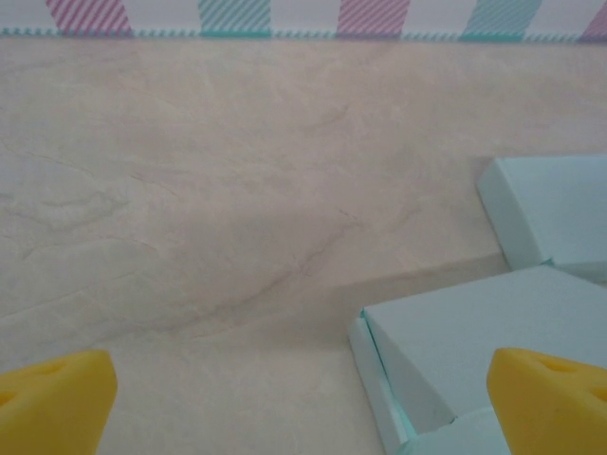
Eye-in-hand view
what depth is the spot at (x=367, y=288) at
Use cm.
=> Roughly 29.4 cm.
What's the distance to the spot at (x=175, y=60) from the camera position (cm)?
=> 42.6 cm, roughly.
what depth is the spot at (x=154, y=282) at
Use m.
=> It's about 0.286 m away.
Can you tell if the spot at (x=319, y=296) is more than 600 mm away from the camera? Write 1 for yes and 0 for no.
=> 0
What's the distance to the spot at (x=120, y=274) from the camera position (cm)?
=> About 28.8 cm.
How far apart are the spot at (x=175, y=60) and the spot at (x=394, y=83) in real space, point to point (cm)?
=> roughly 25.2 cm
